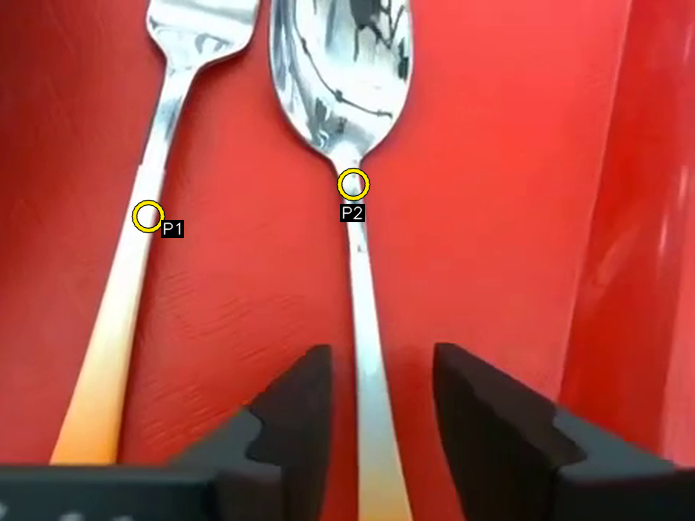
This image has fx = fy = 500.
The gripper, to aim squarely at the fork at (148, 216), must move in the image up.
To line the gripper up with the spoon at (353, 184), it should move 0.6 centimetres left and 3.5 centimetres up.
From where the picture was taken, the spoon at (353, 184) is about 11.6 centimetres away.
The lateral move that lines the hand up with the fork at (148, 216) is 5.0 centimetres left.
